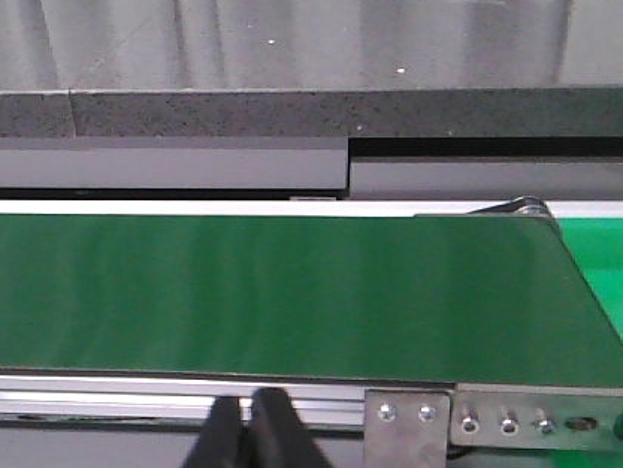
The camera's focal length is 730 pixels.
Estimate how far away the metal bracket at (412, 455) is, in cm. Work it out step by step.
Real size ~ 3.3 cm
Opposite edges: (365, 455), (445, 455)
Apparent size = 445 - 365 = 80 px
Distance = focal length * real size / apparent size = 730 * 3.3 / 80 = 30.1 cm
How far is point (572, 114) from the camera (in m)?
0.560
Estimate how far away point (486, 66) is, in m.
0.614
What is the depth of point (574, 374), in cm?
29.5
